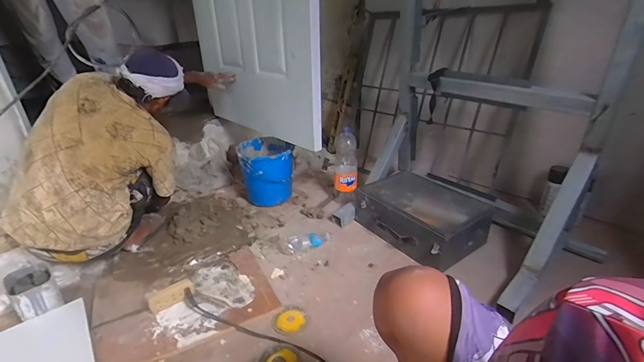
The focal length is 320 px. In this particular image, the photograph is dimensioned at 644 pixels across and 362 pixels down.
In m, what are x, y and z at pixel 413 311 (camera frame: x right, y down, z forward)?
(0.113, 0.161, 0.397)

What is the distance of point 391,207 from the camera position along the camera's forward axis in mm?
1150

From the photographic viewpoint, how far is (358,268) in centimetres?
107.0

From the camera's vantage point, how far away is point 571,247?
1.206 m

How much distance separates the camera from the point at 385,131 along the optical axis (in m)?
1.861

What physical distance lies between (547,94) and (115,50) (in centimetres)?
187.0

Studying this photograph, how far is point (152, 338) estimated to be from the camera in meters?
0.838

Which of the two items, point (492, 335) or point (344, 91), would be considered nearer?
point (492, 335)

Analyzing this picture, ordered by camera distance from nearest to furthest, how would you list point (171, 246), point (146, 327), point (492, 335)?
point (492, 335) < point (146, 327) < point (171, 246)

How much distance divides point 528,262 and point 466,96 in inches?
24.39

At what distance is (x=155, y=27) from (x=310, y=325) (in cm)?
228.6

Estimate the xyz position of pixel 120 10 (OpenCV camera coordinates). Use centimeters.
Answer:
(-133.0, -112.5, 212.6)

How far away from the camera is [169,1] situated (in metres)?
2.161

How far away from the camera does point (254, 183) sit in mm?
1403

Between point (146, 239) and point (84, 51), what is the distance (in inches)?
43.14

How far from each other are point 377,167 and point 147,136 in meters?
0.886

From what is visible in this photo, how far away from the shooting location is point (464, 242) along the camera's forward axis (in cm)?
111.9

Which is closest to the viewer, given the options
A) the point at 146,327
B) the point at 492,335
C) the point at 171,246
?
the point at 492,335

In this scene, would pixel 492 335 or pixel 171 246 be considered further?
pixel 171 246

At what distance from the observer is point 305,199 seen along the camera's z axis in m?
1.517

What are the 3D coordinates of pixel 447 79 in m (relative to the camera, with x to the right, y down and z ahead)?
(0.481, -0.389, 1.238)

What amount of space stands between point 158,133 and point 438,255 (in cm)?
101.3

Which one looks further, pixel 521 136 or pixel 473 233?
pixel 521 136
